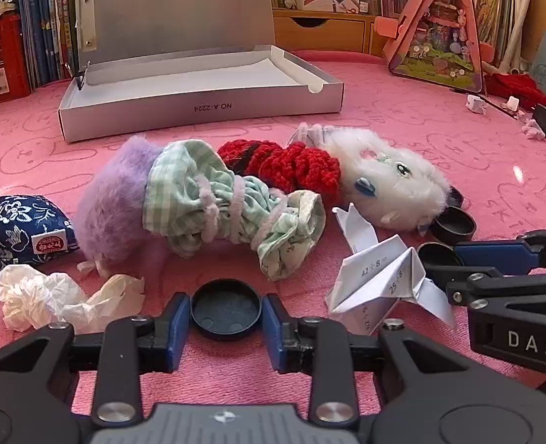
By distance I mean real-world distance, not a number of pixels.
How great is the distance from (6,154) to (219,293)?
28.6 cm

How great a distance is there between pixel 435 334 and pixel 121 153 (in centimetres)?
17.9

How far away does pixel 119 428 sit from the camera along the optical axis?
0.176ft

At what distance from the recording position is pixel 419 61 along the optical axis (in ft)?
1.827

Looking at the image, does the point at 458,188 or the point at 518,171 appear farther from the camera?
the point at 518,171

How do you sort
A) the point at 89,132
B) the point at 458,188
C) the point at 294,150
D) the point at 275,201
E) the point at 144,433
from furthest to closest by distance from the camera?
the point at 89,132
the point at 458,188
the point at 294,150
the point at 275,201
the point at 144,433

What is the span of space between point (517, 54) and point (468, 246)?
2.568 ft

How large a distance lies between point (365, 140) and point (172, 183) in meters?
0.131

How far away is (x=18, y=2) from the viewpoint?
386mm

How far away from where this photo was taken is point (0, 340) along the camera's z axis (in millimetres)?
138

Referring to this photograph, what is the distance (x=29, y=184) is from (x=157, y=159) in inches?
6.35

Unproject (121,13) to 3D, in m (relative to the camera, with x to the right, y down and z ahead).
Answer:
(-0.224, -0.322, 0.468)

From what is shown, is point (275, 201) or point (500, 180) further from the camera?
point (500, 180)

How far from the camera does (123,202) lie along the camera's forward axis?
0.154 meters

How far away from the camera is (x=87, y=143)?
311 millimetres

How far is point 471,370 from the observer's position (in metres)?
0.071

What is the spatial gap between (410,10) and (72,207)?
0.612 meters

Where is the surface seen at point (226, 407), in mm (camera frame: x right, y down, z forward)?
(-8, 34, 61)

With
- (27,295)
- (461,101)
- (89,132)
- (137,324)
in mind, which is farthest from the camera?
(461,101)

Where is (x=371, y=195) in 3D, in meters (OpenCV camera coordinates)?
(0.058, -0.015, 0.212)

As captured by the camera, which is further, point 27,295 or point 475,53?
point 475,53

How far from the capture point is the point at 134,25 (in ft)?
1.582

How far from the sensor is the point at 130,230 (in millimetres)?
160
